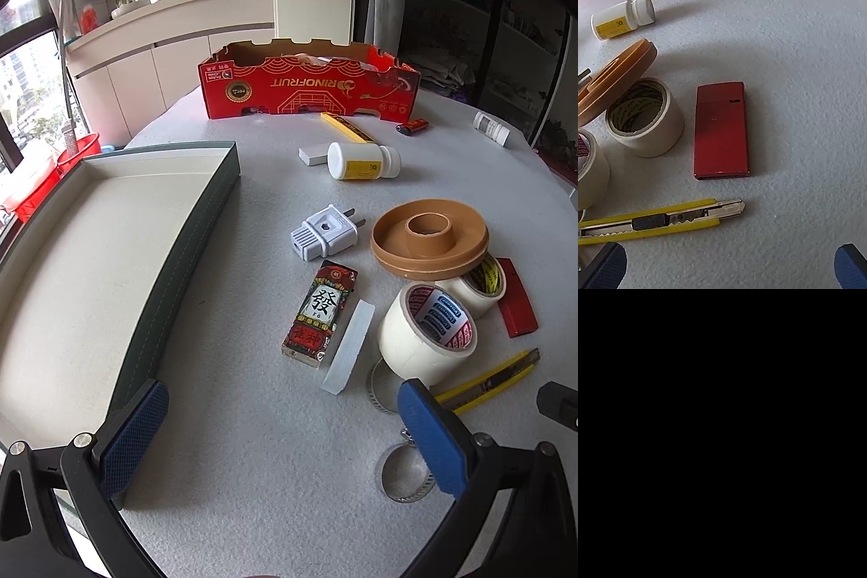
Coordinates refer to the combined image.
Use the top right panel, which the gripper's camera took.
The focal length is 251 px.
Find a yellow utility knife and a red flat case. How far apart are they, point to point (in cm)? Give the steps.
Yellow utility knife: pixel (657, 220), depth ≈ 14.6 cm
Red flat case: pixel (721, 131), depth ≈ 15.7 cm
Difference in the image plane ≈ 6.7 cm
Depth difference = 15.7 - 14.6 = 1.1 cm
Straight-line distance = sqrt(difference in the image plane^2 + depth difference^2) = sqrt(6.7^2 + 1.1^2) = 6.8 cm
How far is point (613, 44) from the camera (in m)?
0.220
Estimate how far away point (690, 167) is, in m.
0.163
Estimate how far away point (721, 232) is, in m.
0.148
